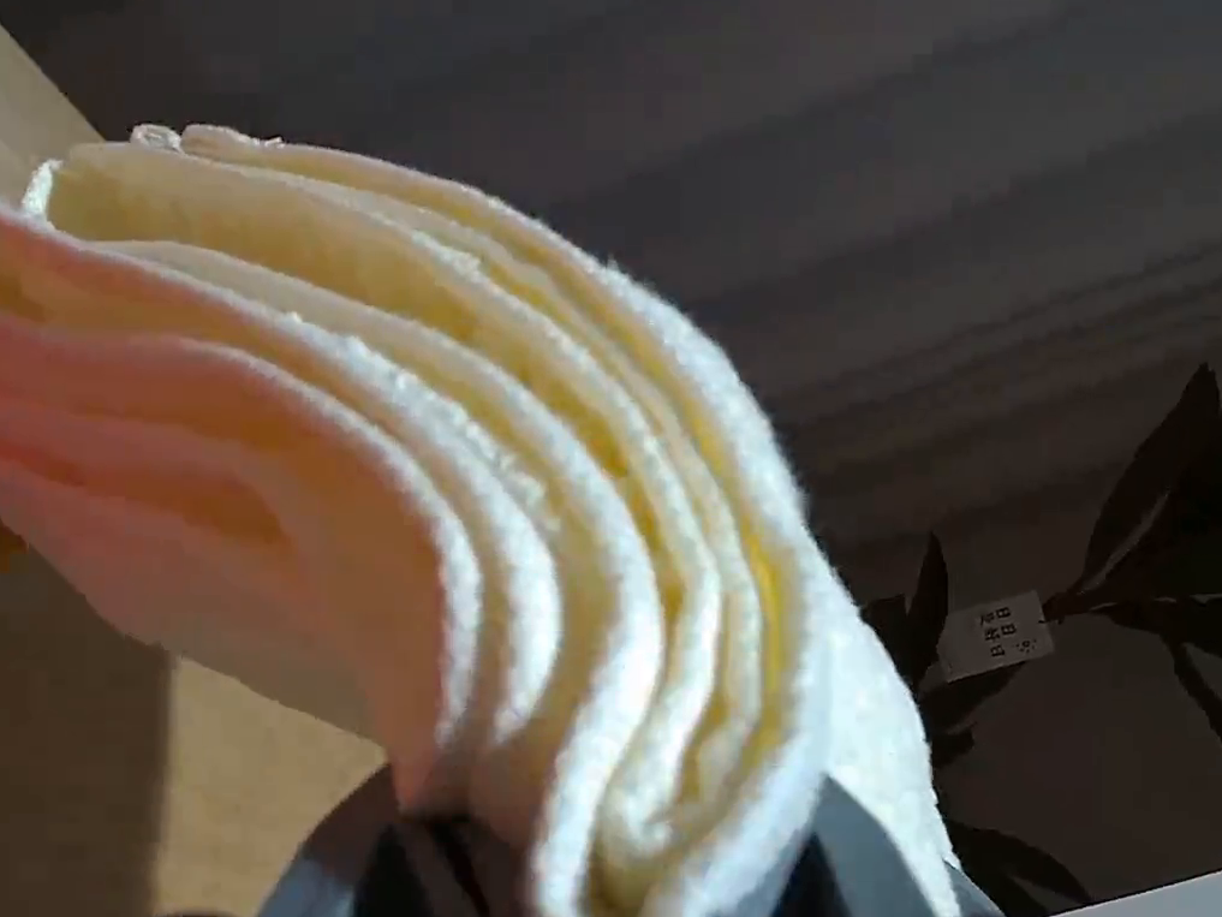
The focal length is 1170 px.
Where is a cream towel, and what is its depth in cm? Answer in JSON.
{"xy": [361, 445], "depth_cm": 10.7}
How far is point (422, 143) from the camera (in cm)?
105.3
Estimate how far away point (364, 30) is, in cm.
96.6
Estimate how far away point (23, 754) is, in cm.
27.9
